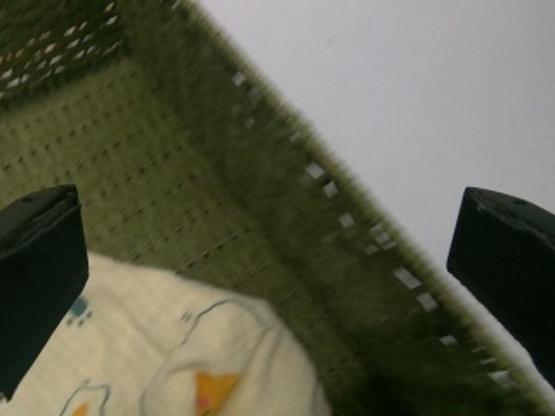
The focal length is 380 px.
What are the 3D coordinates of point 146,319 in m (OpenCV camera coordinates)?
(-0.073, 0.063, 0.204)

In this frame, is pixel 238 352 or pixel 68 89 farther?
pixel 68 89

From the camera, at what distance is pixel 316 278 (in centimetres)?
21.1

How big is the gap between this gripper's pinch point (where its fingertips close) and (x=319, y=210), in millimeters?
60

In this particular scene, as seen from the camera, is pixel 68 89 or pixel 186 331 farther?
pixel 68 89

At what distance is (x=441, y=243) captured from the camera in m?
0.261

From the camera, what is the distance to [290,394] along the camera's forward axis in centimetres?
19.8

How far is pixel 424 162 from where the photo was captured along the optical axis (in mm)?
284

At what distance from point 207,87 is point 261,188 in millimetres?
60

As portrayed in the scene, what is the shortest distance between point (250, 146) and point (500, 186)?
0.645ft

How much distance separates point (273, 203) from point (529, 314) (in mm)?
140

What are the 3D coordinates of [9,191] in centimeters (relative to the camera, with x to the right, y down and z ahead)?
(-18.0, -1.1, 23.6)

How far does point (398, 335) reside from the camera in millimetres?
167

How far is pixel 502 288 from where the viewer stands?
81 mm

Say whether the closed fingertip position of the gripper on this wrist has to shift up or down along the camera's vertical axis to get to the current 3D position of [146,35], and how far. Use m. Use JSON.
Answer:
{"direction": "up", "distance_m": 0.106}

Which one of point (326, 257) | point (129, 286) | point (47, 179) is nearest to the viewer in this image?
point (326, 257)

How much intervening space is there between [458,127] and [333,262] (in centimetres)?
18.4

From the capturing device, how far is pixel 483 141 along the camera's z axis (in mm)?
297

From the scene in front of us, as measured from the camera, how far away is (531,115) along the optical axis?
310mm

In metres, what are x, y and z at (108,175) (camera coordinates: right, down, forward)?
(-0.116, -0.022, 0.248)

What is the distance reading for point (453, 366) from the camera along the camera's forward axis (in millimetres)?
142

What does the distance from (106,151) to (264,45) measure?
15.6 centimetres

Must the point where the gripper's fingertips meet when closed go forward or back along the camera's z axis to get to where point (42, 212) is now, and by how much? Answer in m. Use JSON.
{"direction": "back", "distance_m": 0.036}

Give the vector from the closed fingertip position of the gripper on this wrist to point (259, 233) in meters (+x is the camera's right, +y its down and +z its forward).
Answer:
(-0.007, 0.021, 0.138)

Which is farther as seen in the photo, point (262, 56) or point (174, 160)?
point (262, 56)

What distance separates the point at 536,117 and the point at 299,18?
206mm

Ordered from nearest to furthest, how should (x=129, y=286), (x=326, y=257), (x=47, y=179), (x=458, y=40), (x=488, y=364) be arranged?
(x=488, y=364)
(x=326, y=257)
(x=129, y=286)
(x=47, y=179)
(x=458, y=40)
